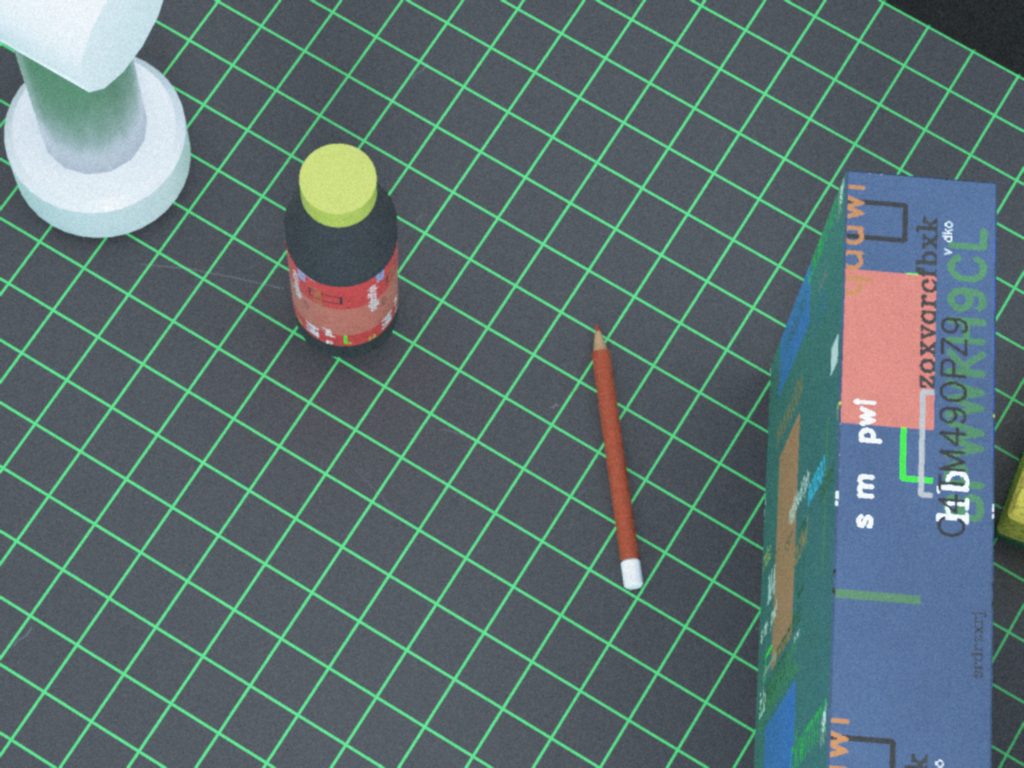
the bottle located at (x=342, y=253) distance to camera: 1.00 m
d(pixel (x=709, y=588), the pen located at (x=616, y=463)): 0.07 m
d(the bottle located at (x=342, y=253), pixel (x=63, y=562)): 0.19 m
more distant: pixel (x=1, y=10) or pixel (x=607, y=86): pixel (x=607, y=86)
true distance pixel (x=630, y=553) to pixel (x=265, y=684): 0.16 m
